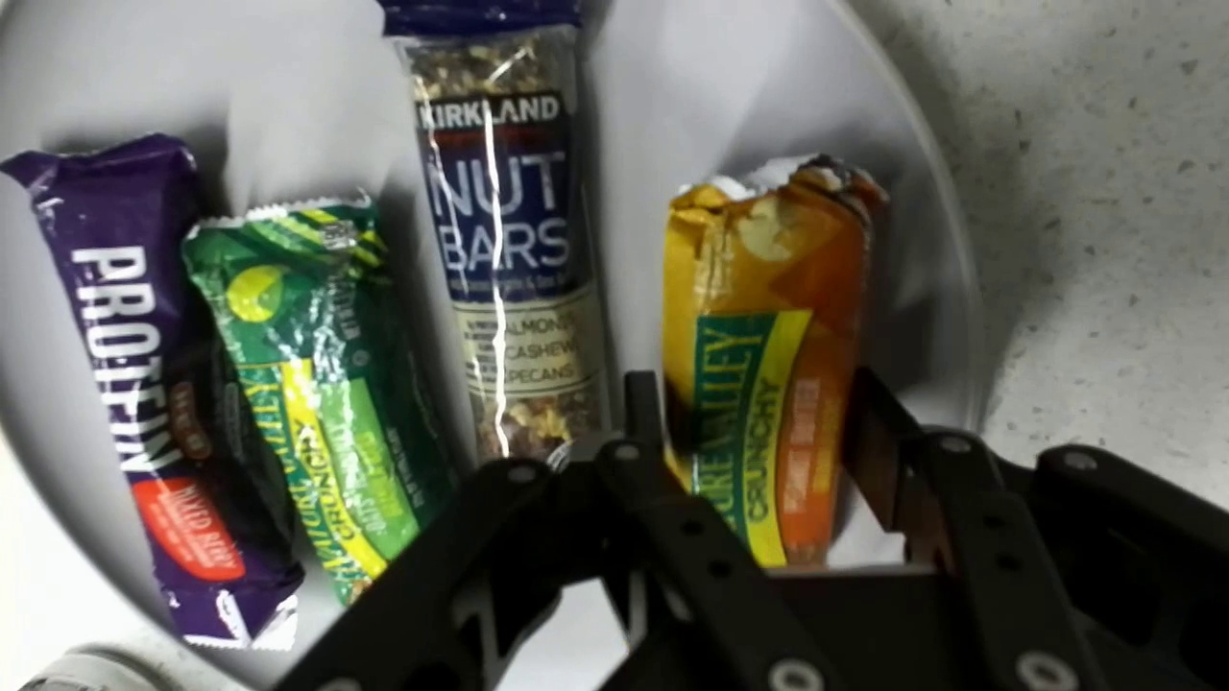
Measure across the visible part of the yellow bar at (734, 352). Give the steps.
Actual size ≈ 4.0 cm
Endpoints: (662, 341), (854, 371)
Apparent size = sqrt((854 - 662)^2 + (371 - 341)^2) = 194 px
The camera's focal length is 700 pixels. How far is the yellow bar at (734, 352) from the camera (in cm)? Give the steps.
Depth = focal length * actual size / apparent size = 700 * 4.0 / 194 = 14.4 cm
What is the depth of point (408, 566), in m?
0.10
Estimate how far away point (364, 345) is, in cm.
16.5
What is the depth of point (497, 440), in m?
0.18
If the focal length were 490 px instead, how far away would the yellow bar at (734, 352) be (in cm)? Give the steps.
Depth = focal length * actual size / apparent size = 490 * 4.0 / 194 = 10.1 cm
